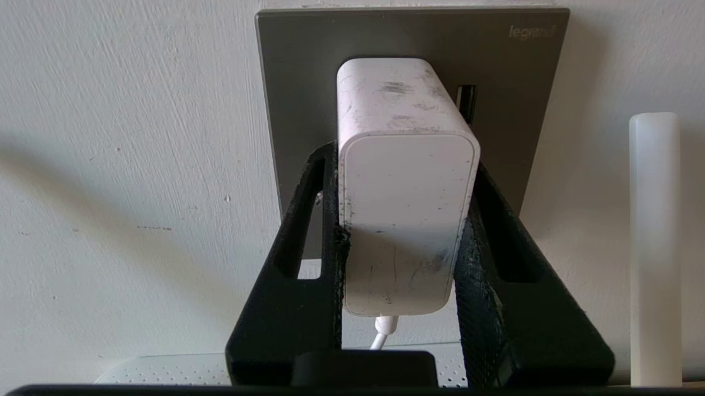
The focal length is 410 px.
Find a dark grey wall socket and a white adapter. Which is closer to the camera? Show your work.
Dark grey wall socket: pixel (490, 48), depth: about 11.9 cm
White adapter: pixel (409, 148), depth: about 8.8 cm
Compare the depths: 8.8 < 11.9
Closer to the camera: white adapter
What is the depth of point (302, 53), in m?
0.12
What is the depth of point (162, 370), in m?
0.19
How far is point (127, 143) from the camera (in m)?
0.14
